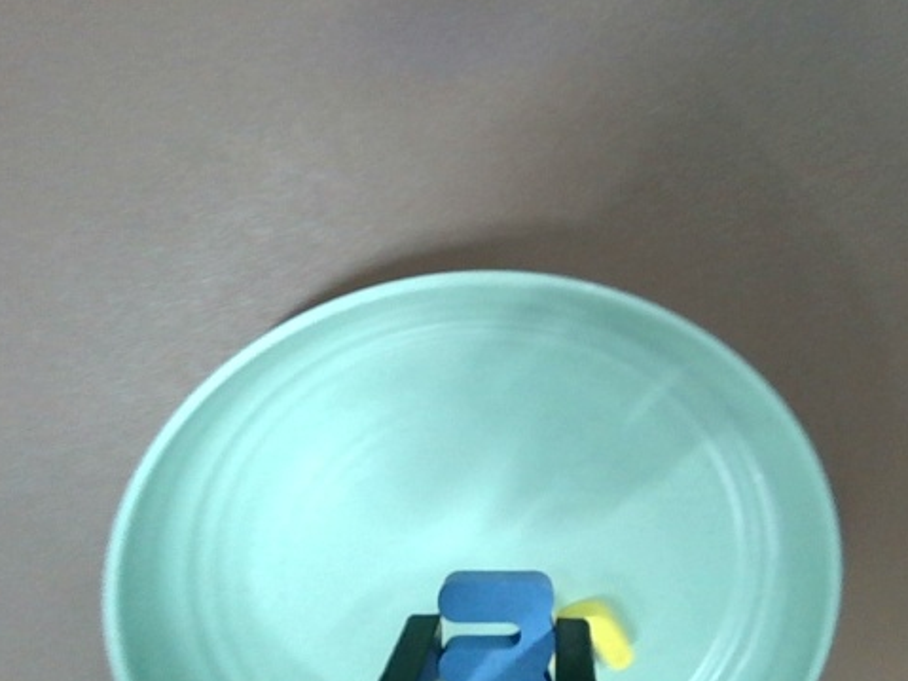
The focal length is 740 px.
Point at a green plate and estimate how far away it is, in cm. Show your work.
Pixel: (429, 427)
Edges: (122, 503), (833, 506)
Apparent span = √((833 − 122)² + (506 − 503)²) = 711 px
True span ≈ 18.2 cm
Depth = focal length × true span / apparent span = 740 × 18.2 / 711 = 18.9 cm
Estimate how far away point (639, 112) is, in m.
0.187
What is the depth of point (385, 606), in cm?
22.2
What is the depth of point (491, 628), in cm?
18.2
